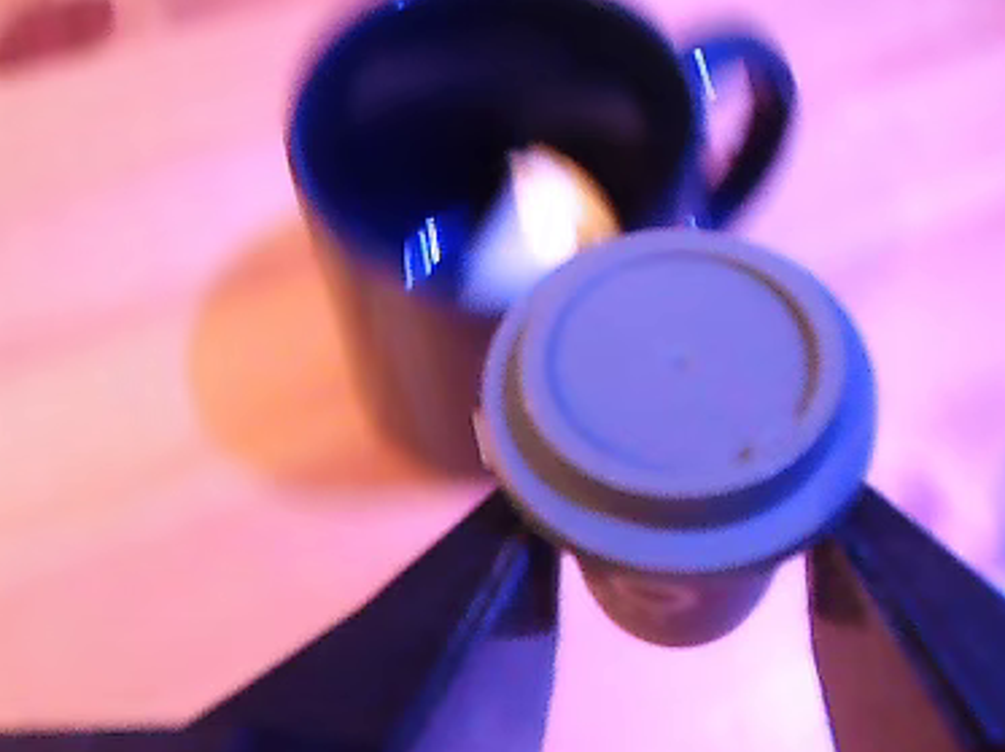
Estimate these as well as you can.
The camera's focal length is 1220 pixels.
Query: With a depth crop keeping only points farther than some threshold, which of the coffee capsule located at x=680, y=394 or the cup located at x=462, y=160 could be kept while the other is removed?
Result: the cup
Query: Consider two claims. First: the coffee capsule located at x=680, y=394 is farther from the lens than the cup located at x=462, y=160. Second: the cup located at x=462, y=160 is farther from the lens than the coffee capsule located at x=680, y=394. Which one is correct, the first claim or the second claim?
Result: the second claim
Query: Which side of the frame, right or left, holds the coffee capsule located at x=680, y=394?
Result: right
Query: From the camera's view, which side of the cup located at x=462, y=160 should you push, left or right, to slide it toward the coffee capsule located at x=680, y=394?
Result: left
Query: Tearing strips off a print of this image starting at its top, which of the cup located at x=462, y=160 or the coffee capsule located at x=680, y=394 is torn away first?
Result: the cup
